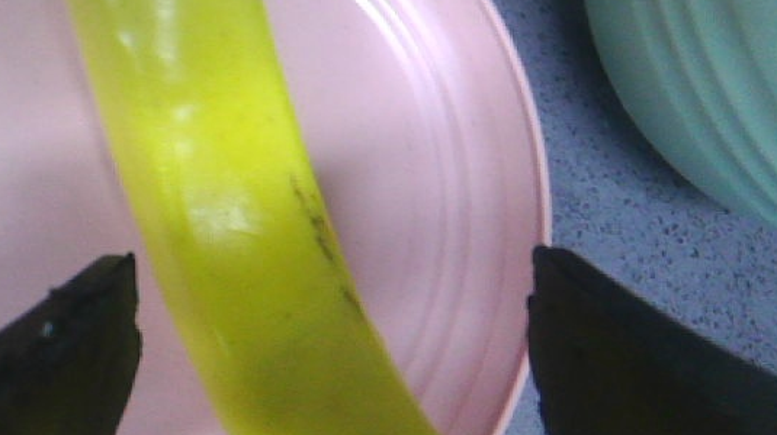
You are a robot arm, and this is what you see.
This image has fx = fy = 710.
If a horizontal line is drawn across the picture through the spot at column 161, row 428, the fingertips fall above it.
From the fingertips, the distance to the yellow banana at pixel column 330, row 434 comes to 4cm.
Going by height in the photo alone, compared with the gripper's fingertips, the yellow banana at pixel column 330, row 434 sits lower.
